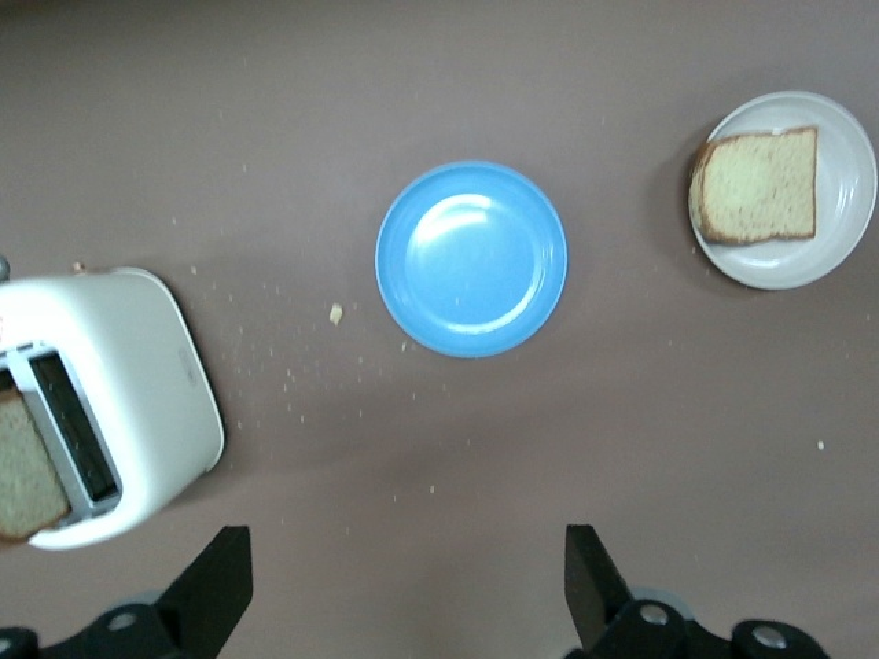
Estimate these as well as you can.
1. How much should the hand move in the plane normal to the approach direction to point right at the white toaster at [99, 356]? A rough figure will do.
left 0.26 m; up 0.02 m
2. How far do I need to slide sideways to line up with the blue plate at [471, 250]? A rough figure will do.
right 0.04 m
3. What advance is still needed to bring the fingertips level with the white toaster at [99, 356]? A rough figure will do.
0.26 m
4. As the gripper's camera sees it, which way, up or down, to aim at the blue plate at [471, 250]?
up
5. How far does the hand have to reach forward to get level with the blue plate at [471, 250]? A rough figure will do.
0.41 m
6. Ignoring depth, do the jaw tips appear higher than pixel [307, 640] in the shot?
yes
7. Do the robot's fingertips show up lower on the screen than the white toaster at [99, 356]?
yes
